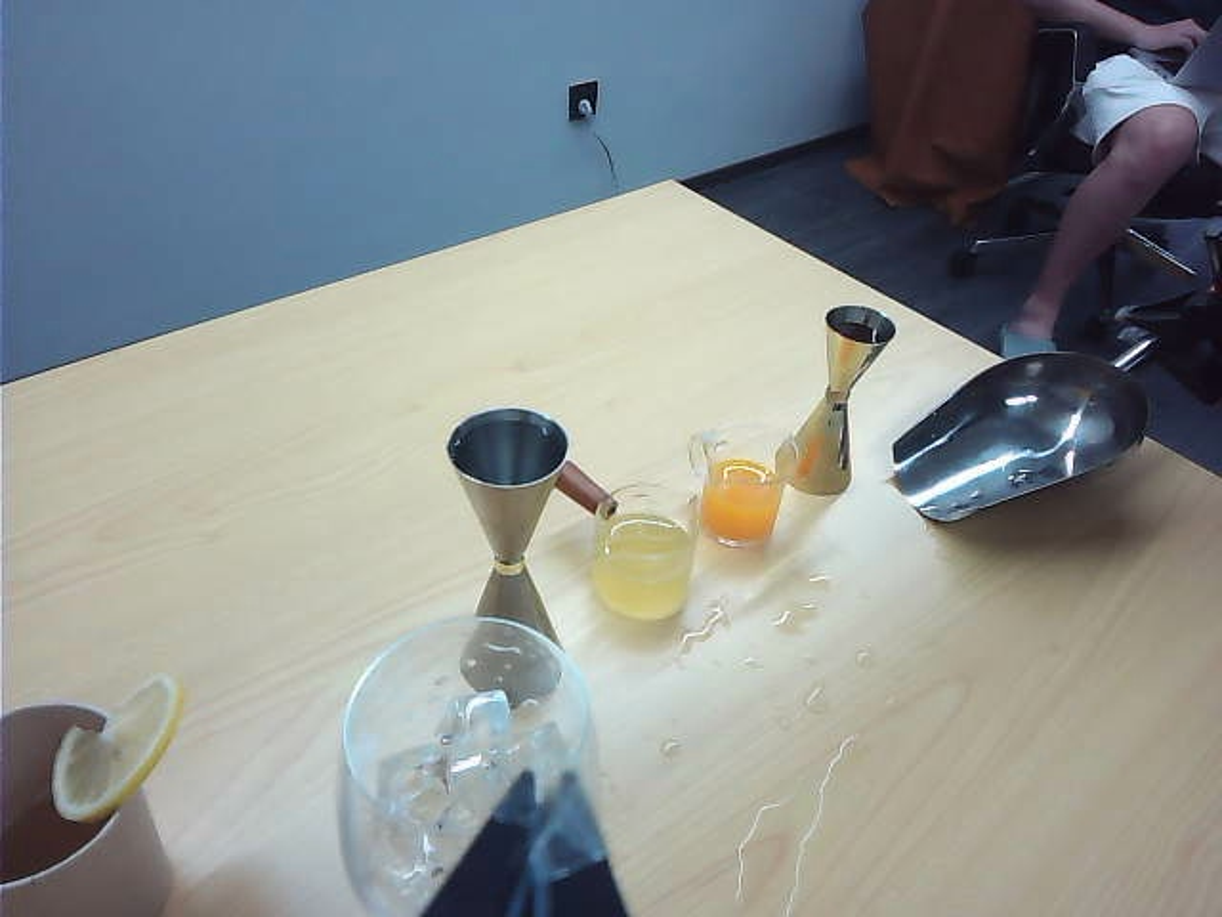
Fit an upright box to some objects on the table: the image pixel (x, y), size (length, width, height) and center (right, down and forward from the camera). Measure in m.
small glass pitcher: [644, 535]; [0.071, 0.059, 0.041]; [0.019, 0.058, 0.519] m
small glass pitcher: [743, 488]; [0.105, 0.067, 0.048]; [0.085, 0.007, 0.577] m

